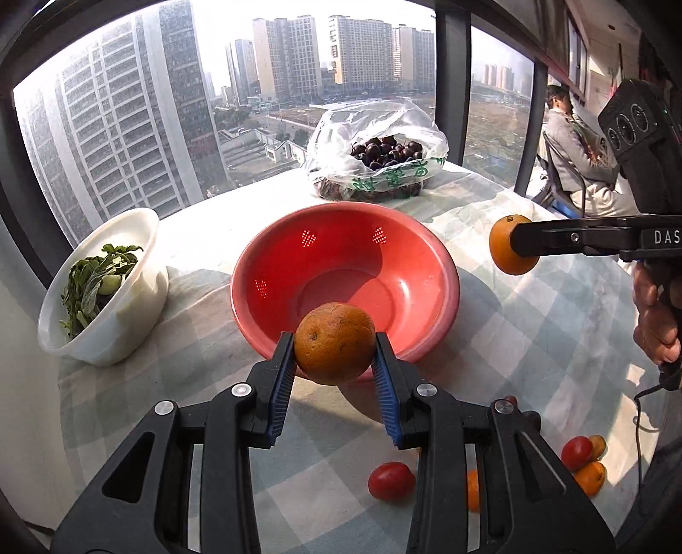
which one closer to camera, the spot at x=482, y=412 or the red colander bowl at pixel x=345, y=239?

The spot at x=482, y=412

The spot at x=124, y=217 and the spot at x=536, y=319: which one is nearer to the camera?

The spot at x=536, y=319

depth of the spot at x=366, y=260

29.8 centimeters

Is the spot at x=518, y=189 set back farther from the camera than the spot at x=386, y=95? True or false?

True

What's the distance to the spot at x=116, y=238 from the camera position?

29.8 centimeters

